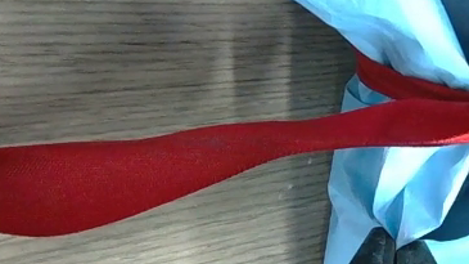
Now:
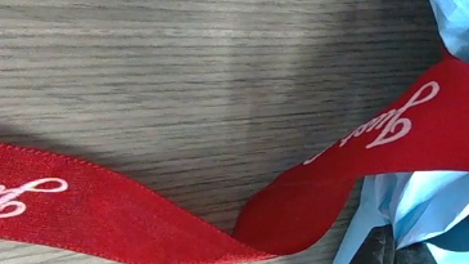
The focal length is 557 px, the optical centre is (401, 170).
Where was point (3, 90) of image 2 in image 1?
out of view
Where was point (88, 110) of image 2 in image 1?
[14, 73]
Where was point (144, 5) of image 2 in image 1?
out of view
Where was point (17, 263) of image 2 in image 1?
out of view
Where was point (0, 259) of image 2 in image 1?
out of view
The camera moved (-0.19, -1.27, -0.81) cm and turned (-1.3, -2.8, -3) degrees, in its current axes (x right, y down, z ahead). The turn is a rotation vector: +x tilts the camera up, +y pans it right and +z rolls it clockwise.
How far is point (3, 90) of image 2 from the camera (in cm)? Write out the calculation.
Same point in image 1: out of view, so can't triangulate
Estimated depth ~ 11.1 cm
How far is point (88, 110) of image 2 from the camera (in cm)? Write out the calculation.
Same point in image 1: (14, 73)
Lens distortion: too large to triangulate
Estimated depth ~ 12.1 cm
